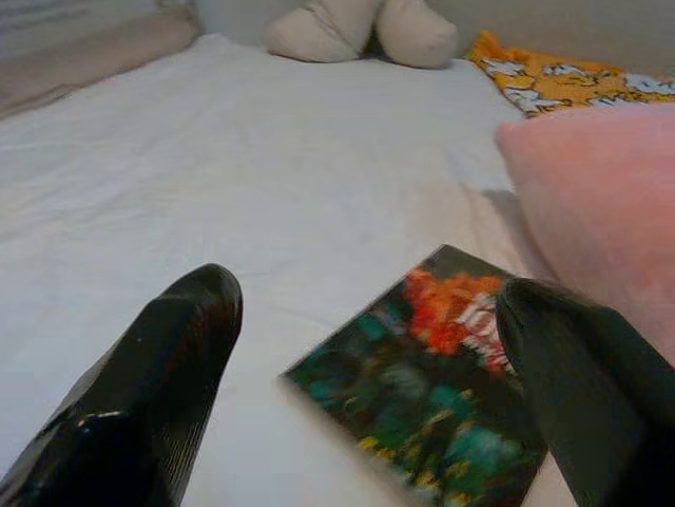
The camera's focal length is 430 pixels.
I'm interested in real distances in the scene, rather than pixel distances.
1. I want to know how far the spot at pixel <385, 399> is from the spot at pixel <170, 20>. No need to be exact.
1078 mm
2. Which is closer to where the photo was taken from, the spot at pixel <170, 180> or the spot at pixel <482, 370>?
The spot at pixel <482, 370> is closer to the camera.
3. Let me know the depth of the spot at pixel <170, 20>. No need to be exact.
I'd say 1013 mm.
